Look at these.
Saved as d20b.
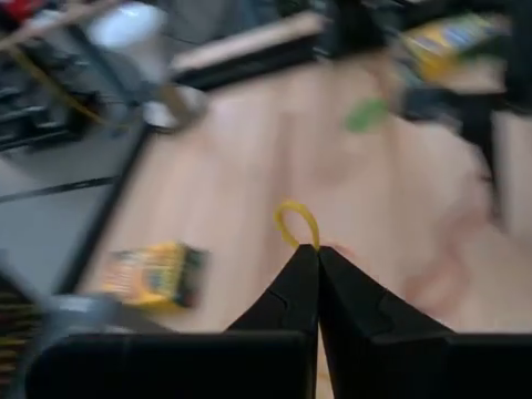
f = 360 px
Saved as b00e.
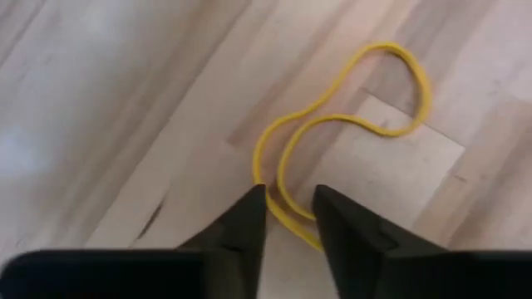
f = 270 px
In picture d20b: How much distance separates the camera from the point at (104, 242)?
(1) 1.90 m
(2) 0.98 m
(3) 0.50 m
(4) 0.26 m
(3)
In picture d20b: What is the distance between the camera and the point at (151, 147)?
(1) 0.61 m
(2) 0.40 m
(1)
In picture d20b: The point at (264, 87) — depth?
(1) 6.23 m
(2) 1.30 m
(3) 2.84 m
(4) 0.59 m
(4)
